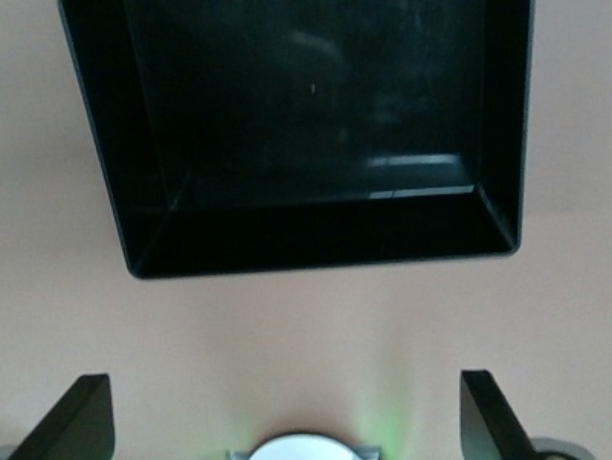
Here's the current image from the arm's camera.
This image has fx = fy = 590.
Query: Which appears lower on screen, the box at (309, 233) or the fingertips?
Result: the fingertips
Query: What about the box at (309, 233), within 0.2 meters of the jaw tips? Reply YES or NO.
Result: NO
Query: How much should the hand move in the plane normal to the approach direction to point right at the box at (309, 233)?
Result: left 0.001 meters, then down 0.042 meters
